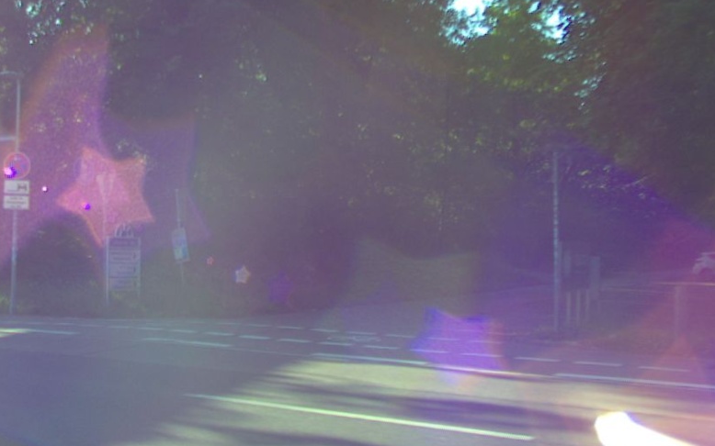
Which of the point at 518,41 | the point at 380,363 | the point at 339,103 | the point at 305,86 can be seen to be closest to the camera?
the point at 380,363

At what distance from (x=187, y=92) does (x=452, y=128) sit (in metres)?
23.3

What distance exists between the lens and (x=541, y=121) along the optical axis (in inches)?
2124

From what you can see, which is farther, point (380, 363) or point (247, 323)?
point (247, 323)

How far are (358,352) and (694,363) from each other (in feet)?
12.7

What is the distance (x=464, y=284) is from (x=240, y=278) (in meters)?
16.2

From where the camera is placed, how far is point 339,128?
35.6m

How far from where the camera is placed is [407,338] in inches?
588

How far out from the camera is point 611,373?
1049 centimetres

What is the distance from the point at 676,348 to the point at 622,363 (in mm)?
2317

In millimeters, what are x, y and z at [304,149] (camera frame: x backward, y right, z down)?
(-31919, -1852, -2494)

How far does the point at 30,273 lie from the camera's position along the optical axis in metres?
24.6

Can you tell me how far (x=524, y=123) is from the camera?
57.3 metres

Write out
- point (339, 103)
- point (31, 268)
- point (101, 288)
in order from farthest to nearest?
point (339, 103) → point (31, 268) → point (101, 288)

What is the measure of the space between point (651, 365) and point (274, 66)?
93.0 ft

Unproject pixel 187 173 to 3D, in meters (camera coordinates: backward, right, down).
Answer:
(-23.79, -4.43, -1.27)

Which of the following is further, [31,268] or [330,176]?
[330,176]

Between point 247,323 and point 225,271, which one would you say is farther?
point 225,271

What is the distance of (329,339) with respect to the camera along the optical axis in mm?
14134

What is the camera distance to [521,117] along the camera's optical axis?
64.2 m

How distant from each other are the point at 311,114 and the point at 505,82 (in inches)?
1121

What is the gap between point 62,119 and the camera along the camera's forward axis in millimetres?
22762

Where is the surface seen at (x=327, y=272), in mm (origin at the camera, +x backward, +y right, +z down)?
(-39640, -1332, 2028)
